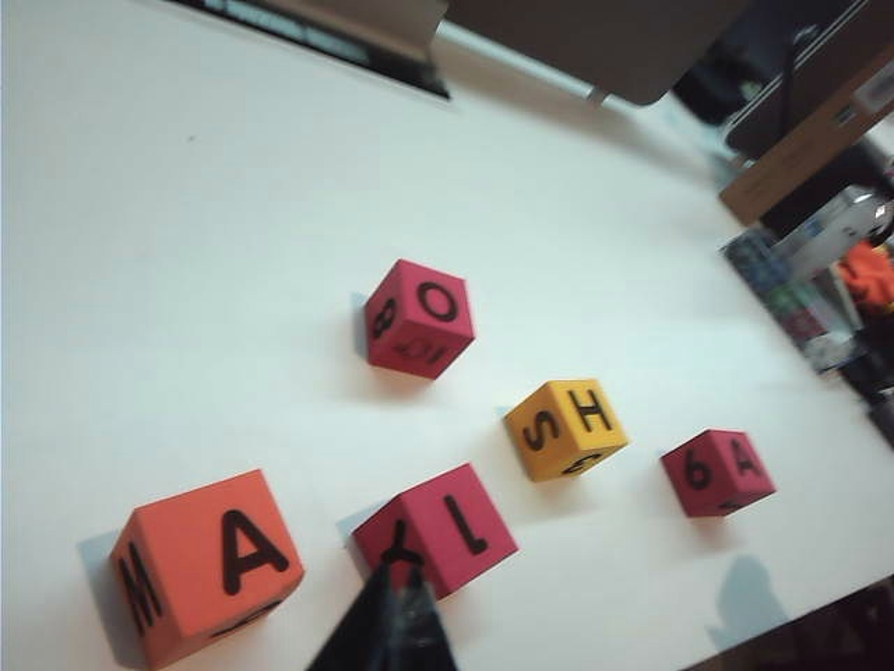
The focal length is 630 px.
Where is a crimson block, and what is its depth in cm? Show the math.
Position in the image: (442, 527)
Endpoints: (405, 490), (461, 586)
Size in pixels = √((461 - 405)² + (586 - 490)²) = 111 px
True size ≈ 5.0 cm
Distance from the camera = focal length · true size / size in pixels = 630 · 5.0 / 111 = 28.4 cm
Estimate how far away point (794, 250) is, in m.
0.88
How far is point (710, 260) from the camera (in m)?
0.82
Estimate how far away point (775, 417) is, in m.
0.67
